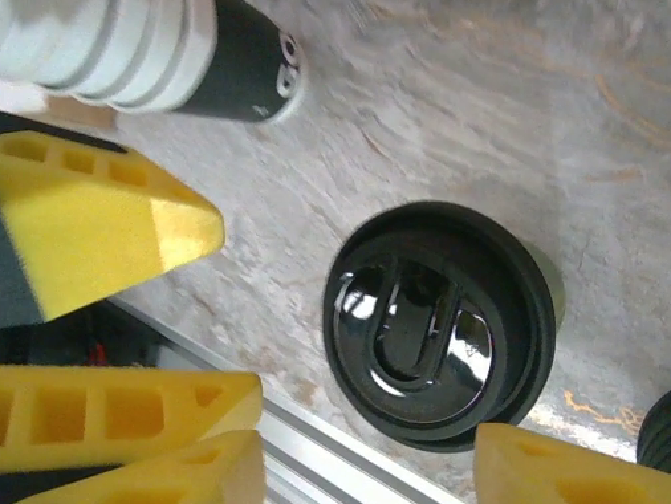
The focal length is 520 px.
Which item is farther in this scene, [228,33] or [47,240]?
[228,33]

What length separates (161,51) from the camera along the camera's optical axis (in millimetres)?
243

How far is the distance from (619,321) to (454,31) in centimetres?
18.0

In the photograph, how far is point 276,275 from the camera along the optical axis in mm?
365

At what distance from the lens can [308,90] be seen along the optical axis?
346 millimetres

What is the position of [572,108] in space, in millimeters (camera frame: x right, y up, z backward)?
(120, 73, -255)

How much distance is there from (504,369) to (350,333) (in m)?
0.056

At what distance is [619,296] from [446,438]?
13.3 cm

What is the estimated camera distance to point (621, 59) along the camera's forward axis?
0.242m

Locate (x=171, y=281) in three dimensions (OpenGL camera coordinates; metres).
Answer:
(-0.132, -0.024, -0.427)

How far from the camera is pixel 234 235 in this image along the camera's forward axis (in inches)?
15.24

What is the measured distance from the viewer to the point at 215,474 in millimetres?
73

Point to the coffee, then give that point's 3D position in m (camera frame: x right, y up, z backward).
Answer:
[439,324], at (0.033, -0.023, -0.164)

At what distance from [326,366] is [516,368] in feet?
0.657

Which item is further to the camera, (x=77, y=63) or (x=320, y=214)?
(x=320, y=214)

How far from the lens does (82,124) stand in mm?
449

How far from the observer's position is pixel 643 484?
0.215 feet

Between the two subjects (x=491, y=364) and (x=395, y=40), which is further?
(x=395, y=40)
